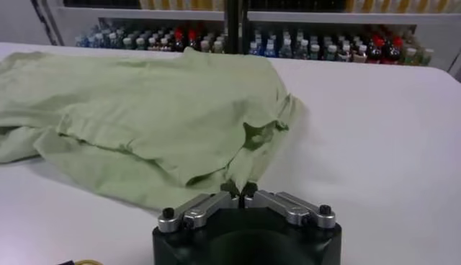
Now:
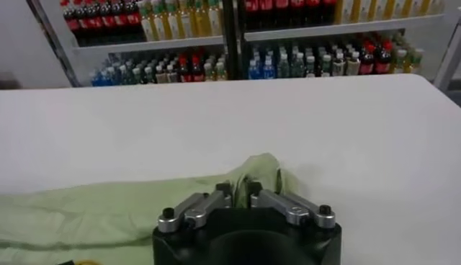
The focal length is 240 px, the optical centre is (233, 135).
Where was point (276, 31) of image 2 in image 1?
[283, 13]
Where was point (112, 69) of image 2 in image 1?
[100, 36]
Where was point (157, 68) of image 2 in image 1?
[150, 40]
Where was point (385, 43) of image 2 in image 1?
[394, 39]
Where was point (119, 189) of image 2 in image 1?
[73, 167]
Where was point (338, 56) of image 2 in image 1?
[345, 48]
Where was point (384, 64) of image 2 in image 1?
[391, 61]
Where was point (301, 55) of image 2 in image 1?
[305, 42]
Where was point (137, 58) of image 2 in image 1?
[129, 28]
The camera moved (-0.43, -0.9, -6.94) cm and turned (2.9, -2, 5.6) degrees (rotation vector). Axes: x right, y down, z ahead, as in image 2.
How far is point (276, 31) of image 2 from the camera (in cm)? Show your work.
Match in image 1: (283, 13)
Lens distortion: small
With the camera's turn undone = (283, 13) rotated by (-2.9, 2, -5.6) degrees = (279, 23)
Shift in y = 23 − 31 = -8 px, too small to triangulate
Depth ≈ 114.1 cm
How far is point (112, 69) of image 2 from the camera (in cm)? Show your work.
Match in image 1: (100, 36)
Lens distortion: small
With the camera's turn undone = (100, 36) rotated by (-2.9, 2, -5.6) degrees = (105, 64)
Shift in x = 105 − 112 = -7 px, too small to triangulate
Depth ≈ 139.4 cm
